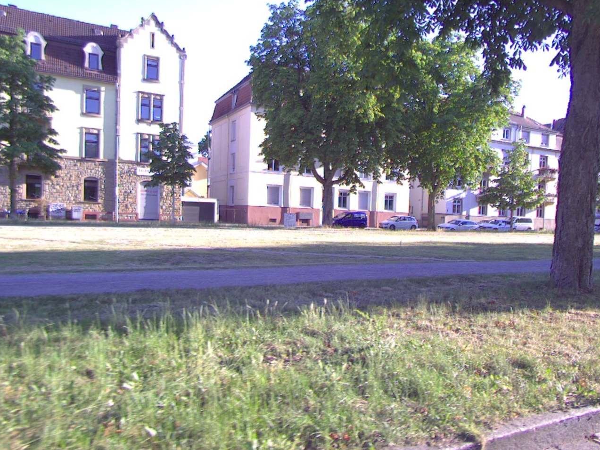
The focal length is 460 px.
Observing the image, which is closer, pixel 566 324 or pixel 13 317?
pixel 13 317

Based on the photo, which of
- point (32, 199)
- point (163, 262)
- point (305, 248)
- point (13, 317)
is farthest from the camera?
point (32, 199)

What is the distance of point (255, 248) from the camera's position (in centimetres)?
1543

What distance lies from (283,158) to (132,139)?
45.4ft

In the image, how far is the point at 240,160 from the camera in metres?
47.0

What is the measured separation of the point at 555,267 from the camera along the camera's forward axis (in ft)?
27.2

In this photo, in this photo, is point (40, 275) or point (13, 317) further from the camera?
point (40, 275)

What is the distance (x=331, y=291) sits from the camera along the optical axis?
25.2 ft

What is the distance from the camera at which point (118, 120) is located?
40087mm

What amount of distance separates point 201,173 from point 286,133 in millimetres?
37868

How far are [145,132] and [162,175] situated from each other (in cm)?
1363

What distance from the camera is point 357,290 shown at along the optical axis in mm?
7817

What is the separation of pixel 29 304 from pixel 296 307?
3.43m

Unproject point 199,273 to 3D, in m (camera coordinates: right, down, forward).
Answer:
(-1.94, 0.91, 9.05)

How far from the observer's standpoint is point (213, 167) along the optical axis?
55362mm

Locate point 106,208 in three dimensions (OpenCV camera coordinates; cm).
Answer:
(-1647, -136, 4009)

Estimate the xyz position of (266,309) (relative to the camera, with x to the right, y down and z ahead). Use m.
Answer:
(-0.46, 1.11, 6.35)

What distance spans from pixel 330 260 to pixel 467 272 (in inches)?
142

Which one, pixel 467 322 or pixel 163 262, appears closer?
pixel 467 322

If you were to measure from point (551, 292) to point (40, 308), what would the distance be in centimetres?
774

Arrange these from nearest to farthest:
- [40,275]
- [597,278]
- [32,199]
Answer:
[40,275] < [597,278] < [32,199]

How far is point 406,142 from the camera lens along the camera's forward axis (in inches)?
1474

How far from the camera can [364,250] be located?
15688mm
